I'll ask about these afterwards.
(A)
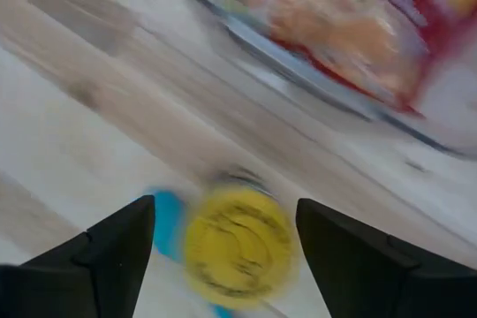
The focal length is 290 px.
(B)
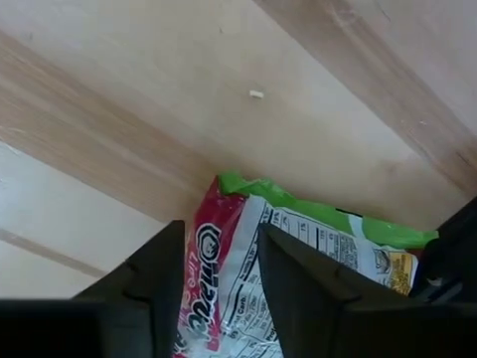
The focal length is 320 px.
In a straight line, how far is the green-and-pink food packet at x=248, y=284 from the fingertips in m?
~0.024m.
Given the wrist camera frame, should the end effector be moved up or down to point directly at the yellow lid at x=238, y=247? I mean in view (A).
Down.
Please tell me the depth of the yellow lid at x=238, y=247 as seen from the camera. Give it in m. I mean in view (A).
~0.111m.
